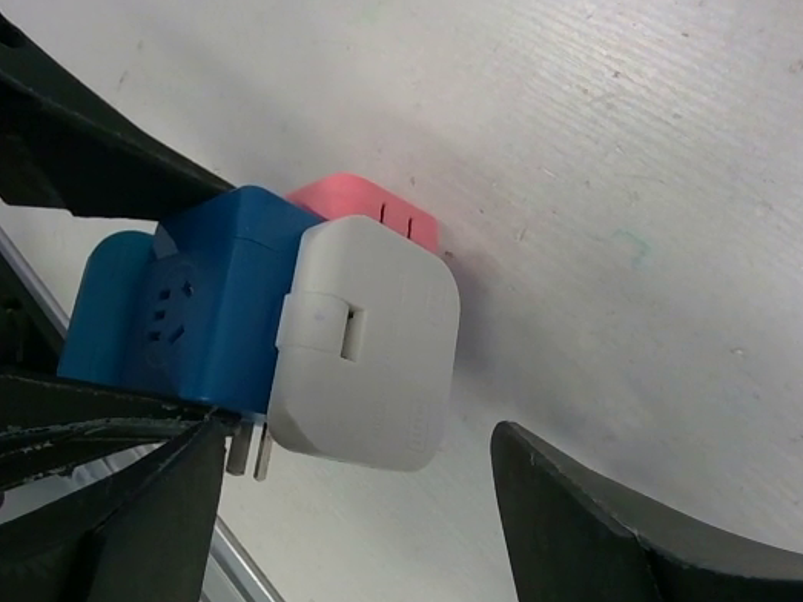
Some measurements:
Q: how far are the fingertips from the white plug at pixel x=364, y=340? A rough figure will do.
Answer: 26 mm
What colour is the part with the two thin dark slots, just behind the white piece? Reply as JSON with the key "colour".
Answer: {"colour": "pink"}
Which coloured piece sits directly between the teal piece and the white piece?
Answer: the blue piece
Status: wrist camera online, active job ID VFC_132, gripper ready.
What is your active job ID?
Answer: VFC_132
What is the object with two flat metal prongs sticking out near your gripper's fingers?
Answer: a travel plug adapter
